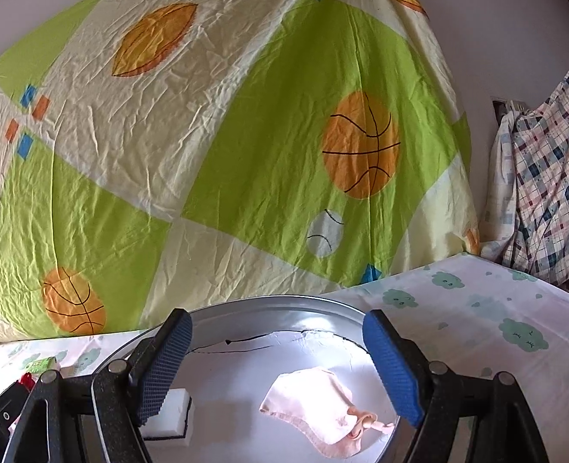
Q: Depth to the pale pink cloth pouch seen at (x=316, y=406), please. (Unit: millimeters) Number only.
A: 167
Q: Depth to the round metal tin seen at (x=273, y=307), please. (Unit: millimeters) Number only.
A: 300
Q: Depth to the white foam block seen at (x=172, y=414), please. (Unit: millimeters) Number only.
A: 166
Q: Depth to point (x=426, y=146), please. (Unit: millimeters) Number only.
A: 375
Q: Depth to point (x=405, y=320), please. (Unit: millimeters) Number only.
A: 290
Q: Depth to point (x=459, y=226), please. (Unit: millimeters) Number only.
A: 382
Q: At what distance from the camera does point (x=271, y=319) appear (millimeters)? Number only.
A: 304
